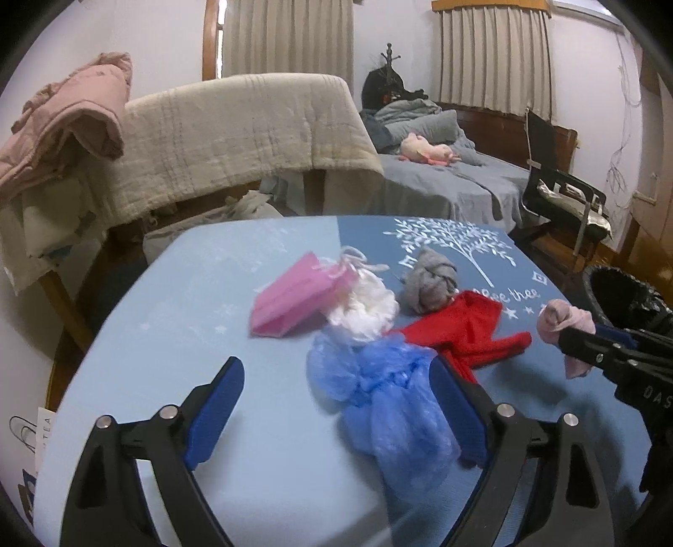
| the crumpled blue plastic bag @ x=387, y=391 depth value | 5.1 inches. |
| the red knitted garment @ x=463, y=333 observed depth | 7.4 inches. |
| greater camera distance (pixel x=149, y=207, the white crumpled wad @ x=366, y=307) | Pixel x=149, y=207. |
| greater camera distance (pixel x=355, y=80, the pink paper bag @ x=295, y=303) | Pixel x=355, y=80. |
| distance between the white crumpled wad @ x=366, y=307 and the pink paper bag @ x=295, y=303 | 2.1 inches. |
